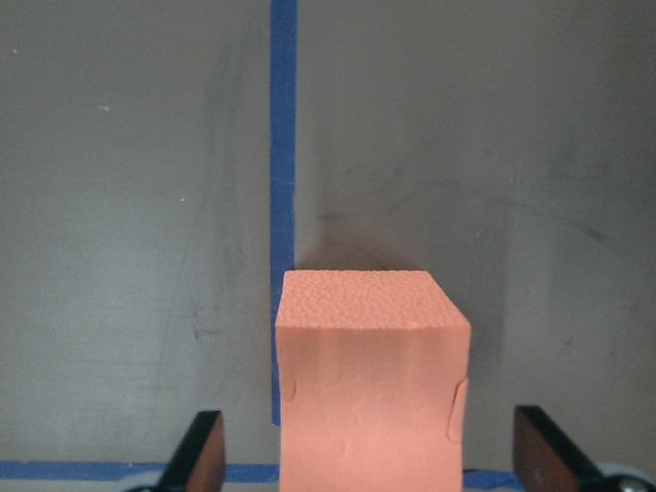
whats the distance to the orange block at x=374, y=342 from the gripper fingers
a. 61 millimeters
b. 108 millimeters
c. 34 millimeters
c
